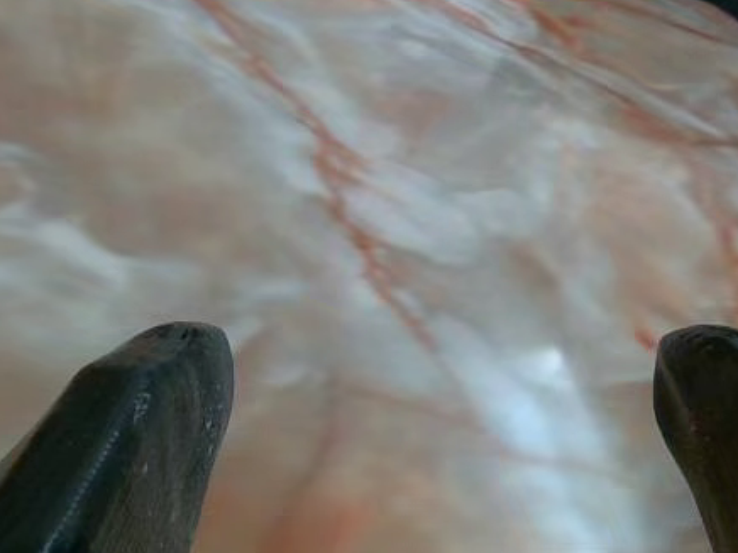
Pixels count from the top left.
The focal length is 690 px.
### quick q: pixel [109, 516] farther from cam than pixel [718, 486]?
no

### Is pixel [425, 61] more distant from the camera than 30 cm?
yes

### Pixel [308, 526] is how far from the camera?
about 15.8 cm

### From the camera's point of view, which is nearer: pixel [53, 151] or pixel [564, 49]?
pixel [53, 151]

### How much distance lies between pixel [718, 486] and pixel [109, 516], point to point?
about 7.0 cm

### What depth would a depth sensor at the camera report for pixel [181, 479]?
about 8.0 cm

